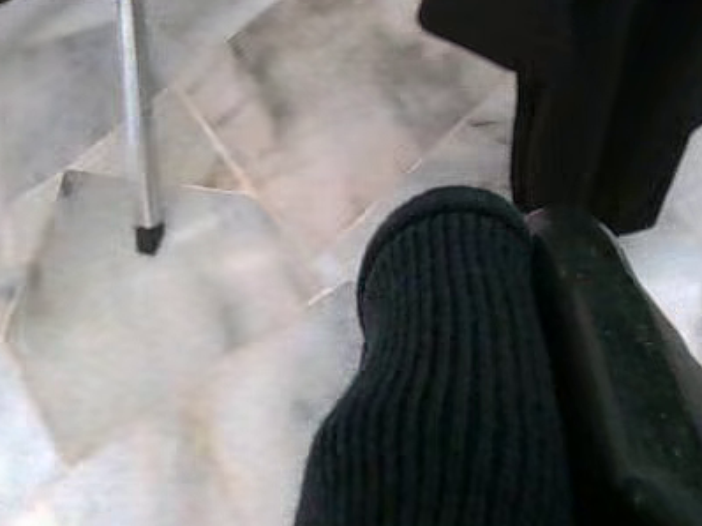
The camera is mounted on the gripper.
How far does the spot at (x=117, y=480) lie from the point of view of this shot?

That's 709 mm.

I'd like to know the distance between the spot at (x=36, y=255) and the spot at (x=113, y=113).

It comes to 191 mm.

What's the length of the vector from the spot at (x=436, y=396) to the spot at (x=117, y=480)?

Roughly 712 mm.

Is the spot at (x=586, y=362) farther from the camera than the spot at (x=37, y=479)?

no

Who's farther from the camera here, the spot at (x=436, y=396) or the spot at (x=113, y=113)?

The spot at (x=113, y=113) is more distant.

